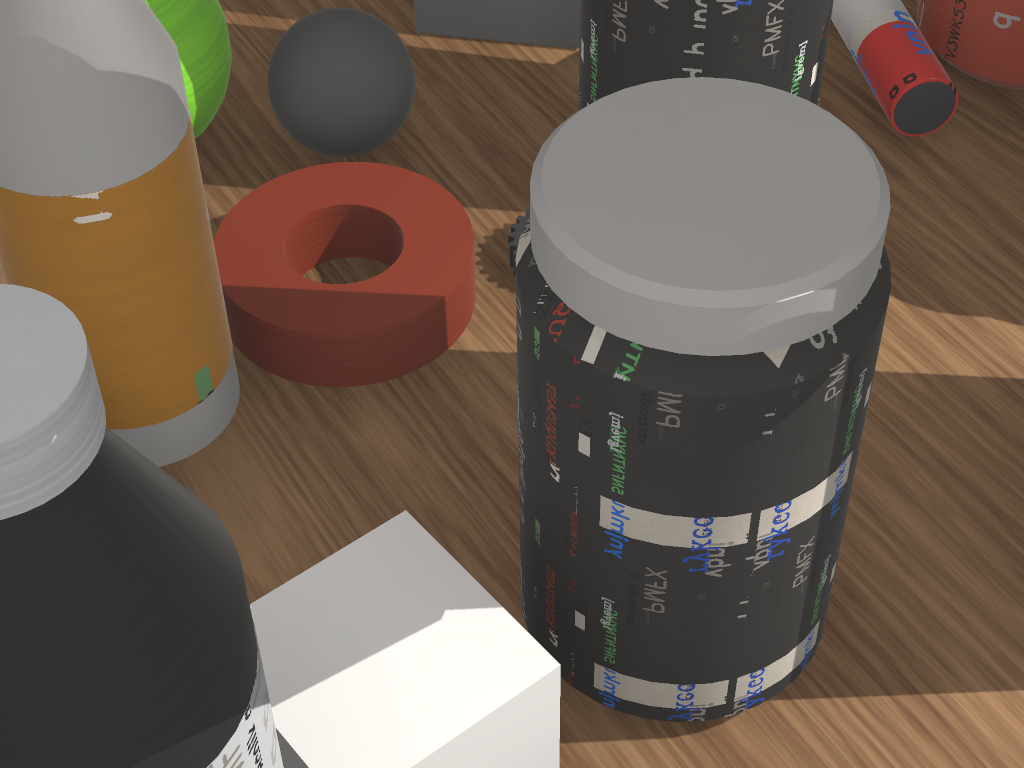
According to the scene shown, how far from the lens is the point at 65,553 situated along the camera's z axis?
0.220 m

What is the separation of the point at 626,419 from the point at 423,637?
0.201 ft

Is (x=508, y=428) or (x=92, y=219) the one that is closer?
(x=92, y=219)

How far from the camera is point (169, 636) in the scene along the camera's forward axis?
0.764 feet

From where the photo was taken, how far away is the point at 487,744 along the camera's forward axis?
12.53 inches

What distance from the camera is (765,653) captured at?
13.74 inches

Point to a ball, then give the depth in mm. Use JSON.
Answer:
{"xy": [341, 82], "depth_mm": 474}

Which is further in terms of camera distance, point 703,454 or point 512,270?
point 512,270

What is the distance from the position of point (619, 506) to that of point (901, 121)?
0.763ft

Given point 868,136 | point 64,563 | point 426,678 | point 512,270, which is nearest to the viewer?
point 64,563

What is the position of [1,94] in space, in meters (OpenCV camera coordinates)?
(-0.103, -0.059, 0.345)

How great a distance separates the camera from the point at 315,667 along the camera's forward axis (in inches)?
12.58

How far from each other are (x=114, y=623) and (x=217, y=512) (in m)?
0.185

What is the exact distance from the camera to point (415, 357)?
0.440 metres

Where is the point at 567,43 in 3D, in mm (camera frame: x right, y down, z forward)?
(18, -108, 540)

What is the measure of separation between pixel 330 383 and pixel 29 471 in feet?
0.755

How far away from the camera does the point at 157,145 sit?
1.187 feet

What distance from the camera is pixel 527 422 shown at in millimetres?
328
